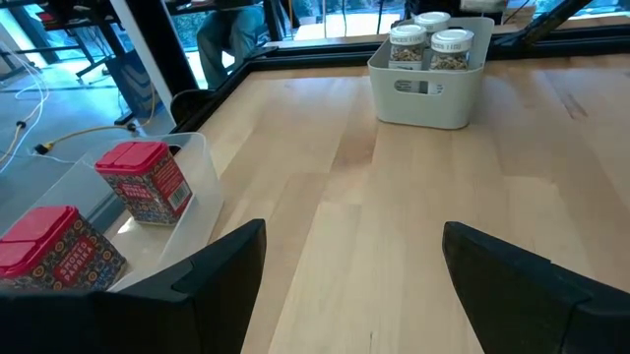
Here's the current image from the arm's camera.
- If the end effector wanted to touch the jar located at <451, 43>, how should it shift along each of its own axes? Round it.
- Looks like 5 inches right, 3 inches up and 11 inches forward.
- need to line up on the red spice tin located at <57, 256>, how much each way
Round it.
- Go 9 inches left and 3 inches down.
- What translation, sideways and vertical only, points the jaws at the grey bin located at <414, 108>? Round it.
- 4 inches right and 0 inches up in the gripper's frame.
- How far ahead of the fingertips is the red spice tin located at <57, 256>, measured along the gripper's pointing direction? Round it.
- 5 inches.
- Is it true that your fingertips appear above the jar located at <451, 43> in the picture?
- No.
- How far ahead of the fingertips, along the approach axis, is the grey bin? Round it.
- About 12 inches, forward only.
